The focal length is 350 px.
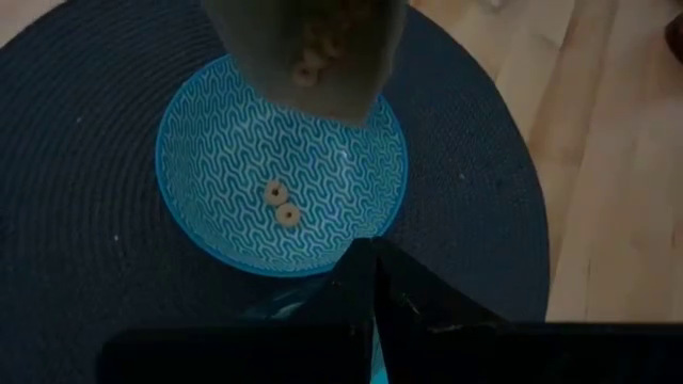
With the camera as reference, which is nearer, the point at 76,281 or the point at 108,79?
the point at 76,281

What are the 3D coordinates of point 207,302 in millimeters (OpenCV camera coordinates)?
(-76, 60, 192)

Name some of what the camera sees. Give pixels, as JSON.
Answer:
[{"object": "bowl", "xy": [280, 165]}]

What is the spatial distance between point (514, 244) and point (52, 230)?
11.23 inches

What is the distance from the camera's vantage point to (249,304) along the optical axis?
19.6cm

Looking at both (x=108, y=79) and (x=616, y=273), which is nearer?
(x=108, y=79)

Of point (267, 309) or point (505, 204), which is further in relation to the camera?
point (505, 204)

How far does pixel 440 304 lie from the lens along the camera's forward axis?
64 millimetres

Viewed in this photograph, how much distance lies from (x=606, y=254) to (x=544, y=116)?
0.119 meters

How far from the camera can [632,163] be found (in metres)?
0.295

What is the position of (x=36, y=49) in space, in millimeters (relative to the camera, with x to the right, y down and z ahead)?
(-188, -89, 210)

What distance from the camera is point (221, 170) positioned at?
0.179 m

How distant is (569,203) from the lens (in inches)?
10.57

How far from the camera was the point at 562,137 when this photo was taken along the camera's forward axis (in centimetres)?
28.6

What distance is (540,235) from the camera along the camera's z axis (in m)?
0.251

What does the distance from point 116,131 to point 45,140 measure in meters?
0.037

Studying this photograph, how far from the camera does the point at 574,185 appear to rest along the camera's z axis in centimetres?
27.5
